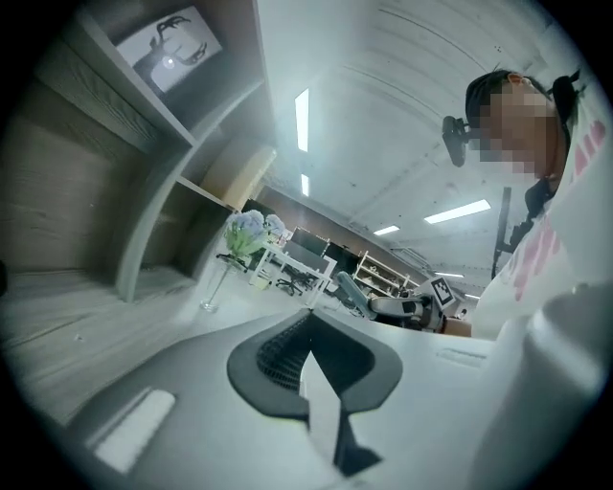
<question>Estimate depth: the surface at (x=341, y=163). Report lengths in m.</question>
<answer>I'd estimate 2.727 m.</answer>
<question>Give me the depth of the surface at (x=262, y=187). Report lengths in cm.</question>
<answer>Roughly 514.9 cm.</answer>
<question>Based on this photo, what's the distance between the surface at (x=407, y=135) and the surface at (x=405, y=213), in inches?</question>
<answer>They're about 82.8 in apart.</answer>
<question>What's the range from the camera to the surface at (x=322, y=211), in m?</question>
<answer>I'd estimate 4.949 m.</answer>
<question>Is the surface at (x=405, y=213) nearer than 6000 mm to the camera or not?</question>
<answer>Yes</answer>
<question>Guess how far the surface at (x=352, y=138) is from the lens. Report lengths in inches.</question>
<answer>The camera is 79.0 in from the surface at (x=352, y=138).</answer>
